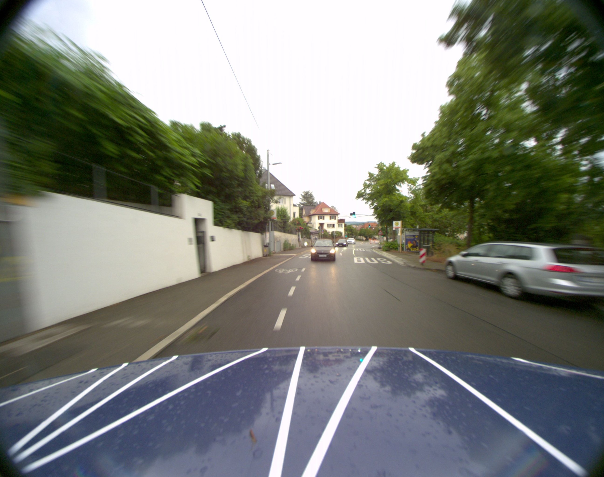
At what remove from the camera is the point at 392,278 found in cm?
868

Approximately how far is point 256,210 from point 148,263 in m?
8.91

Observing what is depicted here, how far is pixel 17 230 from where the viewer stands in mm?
3241

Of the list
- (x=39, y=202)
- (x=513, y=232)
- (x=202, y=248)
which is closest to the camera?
(x=39, y=202)

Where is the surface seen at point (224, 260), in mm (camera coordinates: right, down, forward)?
(-3831, 952, 10395)

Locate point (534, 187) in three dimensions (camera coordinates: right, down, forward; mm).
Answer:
(10086, -2313, 9257)

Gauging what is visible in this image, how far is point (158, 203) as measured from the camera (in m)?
7.63

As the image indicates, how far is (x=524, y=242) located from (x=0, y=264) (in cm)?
1929

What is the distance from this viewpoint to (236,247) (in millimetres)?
11853

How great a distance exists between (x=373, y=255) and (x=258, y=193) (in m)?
13.1

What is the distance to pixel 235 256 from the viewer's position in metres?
11.6

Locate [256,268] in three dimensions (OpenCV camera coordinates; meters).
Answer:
(-2.47, 1.45, 11.26)

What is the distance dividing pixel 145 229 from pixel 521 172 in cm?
1336

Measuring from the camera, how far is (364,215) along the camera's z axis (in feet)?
124

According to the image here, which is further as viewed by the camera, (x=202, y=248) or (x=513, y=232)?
(x=513, y=232)

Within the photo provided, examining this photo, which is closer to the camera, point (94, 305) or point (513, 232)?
point (94, 305)

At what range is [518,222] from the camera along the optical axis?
1298 cm

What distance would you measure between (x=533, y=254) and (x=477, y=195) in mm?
7156

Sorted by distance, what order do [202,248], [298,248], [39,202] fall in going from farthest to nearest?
[298,248] → [202,248] → [39,202]

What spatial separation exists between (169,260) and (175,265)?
35 cm

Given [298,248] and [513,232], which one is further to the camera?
[298,248]

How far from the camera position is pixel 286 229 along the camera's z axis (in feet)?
78.8

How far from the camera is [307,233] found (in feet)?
116
